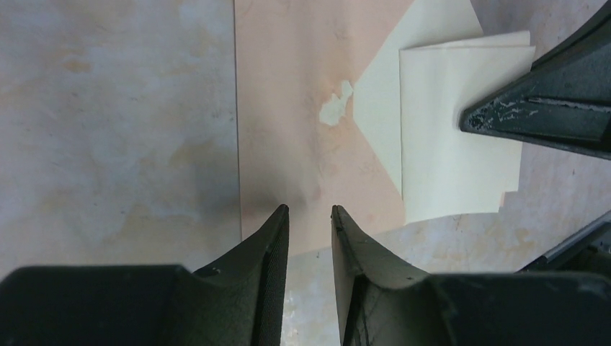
### Compared with the point at [122, 135], is the point at [544, 123] farther from the camera?
Yes.

### From this vantage point, how far off is the point at [45, 128] (millimetres)?
Approx. 104 mm.

### Find the depth of the point at [61, 228]. Answer in millimetres.
Approx. 112 mm.

